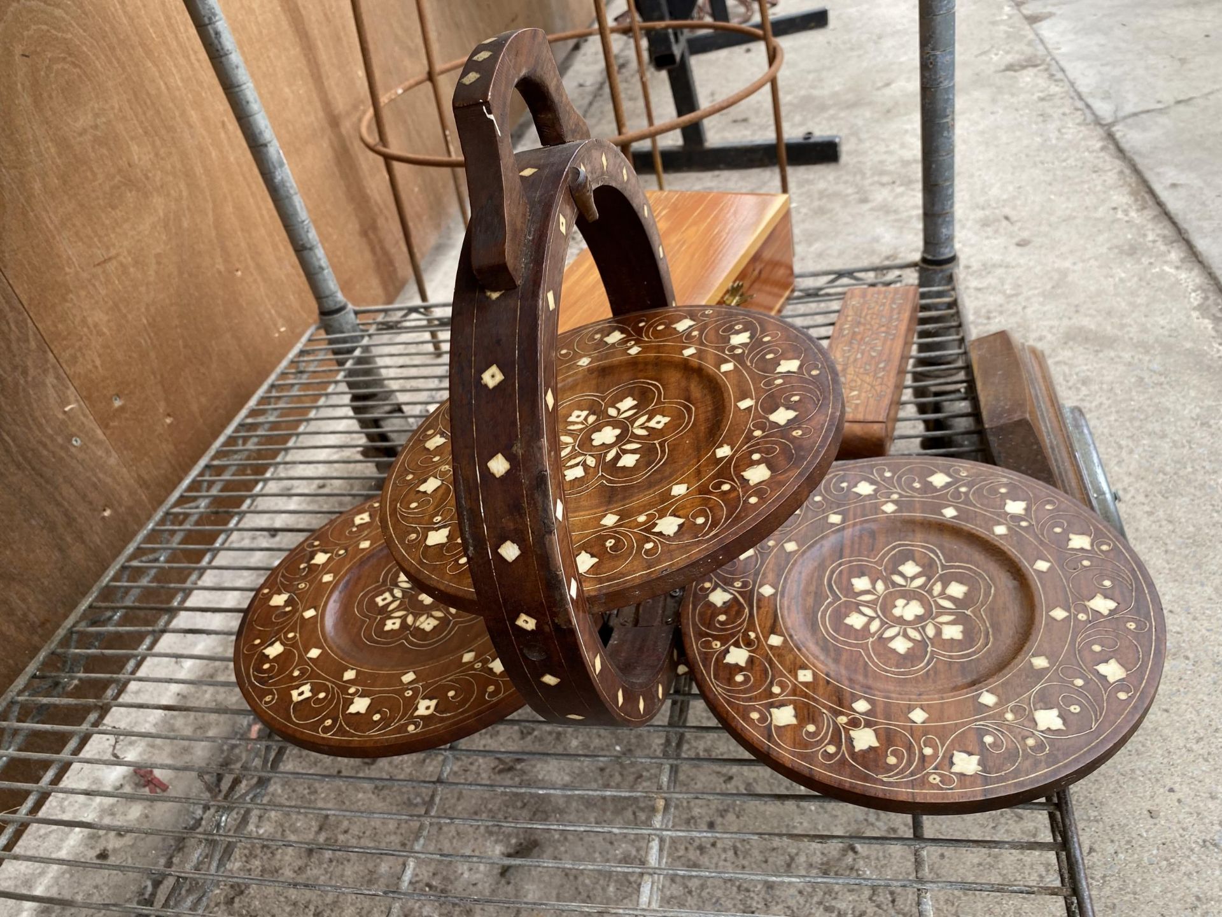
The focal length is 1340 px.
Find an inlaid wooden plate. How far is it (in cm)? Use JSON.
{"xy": [932, 640], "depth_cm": 65.1}
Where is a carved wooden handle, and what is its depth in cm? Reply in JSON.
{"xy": [533, 444], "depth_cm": 49.8}
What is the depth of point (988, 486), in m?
0.721
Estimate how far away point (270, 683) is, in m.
0.728
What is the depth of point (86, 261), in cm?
94.9
